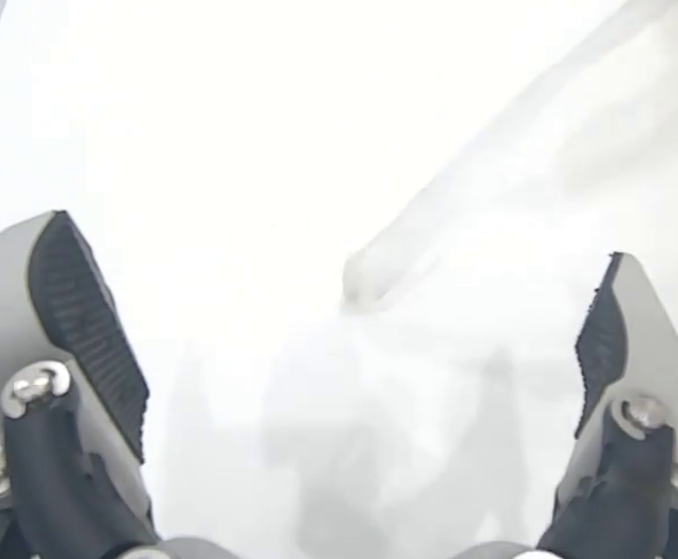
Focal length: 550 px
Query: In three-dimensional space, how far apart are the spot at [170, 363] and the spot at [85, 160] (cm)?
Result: 12.7 cm
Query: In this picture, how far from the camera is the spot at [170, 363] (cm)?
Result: 21.8 cm
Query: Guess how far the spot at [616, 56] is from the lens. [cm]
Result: 25.0 cm
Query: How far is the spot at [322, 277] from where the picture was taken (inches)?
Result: 8.8 in
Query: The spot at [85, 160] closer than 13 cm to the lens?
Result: No
